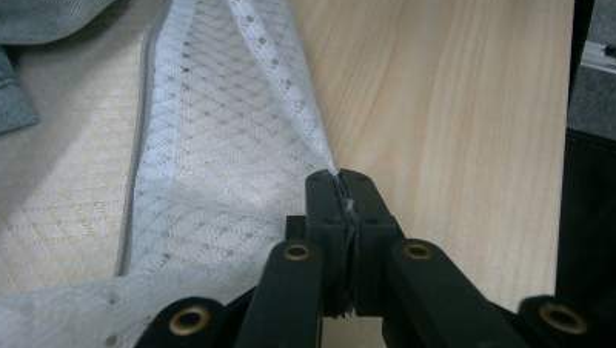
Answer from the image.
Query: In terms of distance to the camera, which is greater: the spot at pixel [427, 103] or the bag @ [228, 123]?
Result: The spot at pixel [427, 103]
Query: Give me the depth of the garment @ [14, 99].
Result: 5.2 inches
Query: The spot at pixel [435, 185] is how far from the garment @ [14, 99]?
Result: 6.5 inches
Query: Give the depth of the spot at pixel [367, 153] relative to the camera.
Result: 4.8 inches
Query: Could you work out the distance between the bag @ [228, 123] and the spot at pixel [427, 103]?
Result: 3.0 inches
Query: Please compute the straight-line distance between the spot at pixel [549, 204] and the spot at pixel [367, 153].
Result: 2.6 inches
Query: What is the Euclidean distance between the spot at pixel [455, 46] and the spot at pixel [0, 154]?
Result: 7.3 inches
